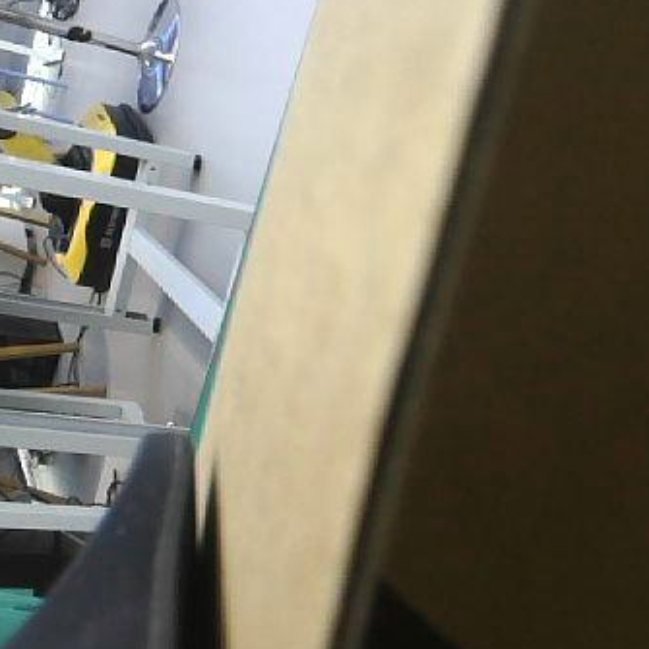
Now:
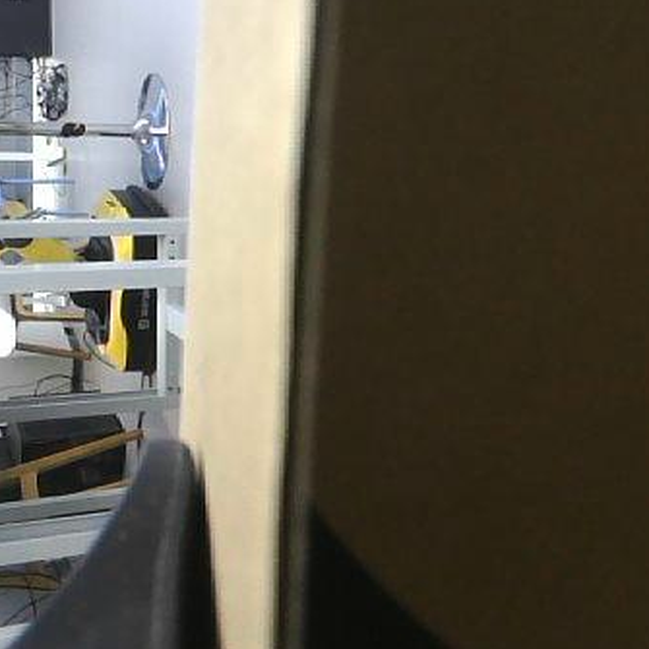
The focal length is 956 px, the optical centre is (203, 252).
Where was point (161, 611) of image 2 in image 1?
on the gripper
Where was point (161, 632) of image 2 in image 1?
on the gripper
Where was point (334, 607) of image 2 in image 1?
on the gripper
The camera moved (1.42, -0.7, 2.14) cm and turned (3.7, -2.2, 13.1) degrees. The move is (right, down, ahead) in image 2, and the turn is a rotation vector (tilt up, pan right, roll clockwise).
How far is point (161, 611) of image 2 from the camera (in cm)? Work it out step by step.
In image 1: it moves with the camera, so can't triangulate
Depth by eye ~ 7.8 cm
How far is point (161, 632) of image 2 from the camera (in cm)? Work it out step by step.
In image 1: it moves with the camera, so can't triangulate
Depth by eye ~ 7.5 cm
